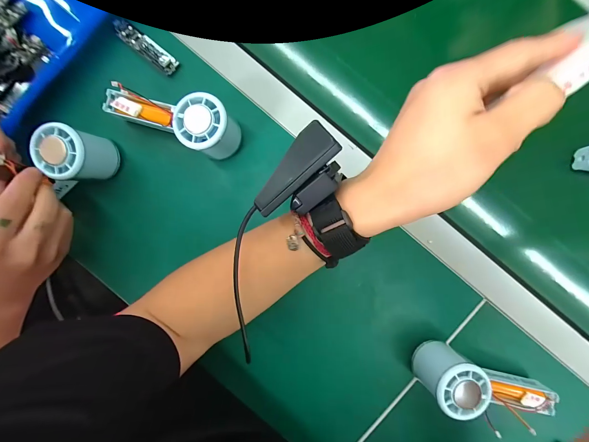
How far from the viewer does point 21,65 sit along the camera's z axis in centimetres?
30.4

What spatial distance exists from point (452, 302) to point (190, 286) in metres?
0.302

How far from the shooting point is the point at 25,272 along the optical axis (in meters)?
0.251

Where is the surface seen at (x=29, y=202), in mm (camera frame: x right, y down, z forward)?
(-260, -19, 253)

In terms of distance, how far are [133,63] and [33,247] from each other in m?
0.235

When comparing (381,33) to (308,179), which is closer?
(308,179)

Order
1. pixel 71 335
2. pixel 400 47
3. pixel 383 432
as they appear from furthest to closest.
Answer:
pixel 400 47, pixel 383 432, pixel 71 335

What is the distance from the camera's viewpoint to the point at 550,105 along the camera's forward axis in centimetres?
12.7

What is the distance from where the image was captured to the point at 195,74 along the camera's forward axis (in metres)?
0.321

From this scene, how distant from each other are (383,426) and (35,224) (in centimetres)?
51.6

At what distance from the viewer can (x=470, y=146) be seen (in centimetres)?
13.3

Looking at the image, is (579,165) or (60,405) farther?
(579,165)

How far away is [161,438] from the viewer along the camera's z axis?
0.178m

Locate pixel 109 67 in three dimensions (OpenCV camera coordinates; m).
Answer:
(-0.221, -0.184, 0.309)

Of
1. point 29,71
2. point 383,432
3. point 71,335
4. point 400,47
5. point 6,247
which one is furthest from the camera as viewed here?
point 400,47

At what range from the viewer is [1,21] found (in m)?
0.312

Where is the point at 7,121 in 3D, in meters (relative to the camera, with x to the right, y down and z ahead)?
(-0.340, -0.118, 0.305)

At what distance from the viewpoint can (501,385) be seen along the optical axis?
0.990ft

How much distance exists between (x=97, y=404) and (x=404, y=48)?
44.69 inches

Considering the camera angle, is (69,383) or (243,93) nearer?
(69,383)

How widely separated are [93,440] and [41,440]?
0.94 inches

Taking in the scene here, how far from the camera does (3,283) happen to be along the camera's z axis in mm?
248

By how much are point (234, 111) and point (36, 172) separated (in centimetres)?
21.5
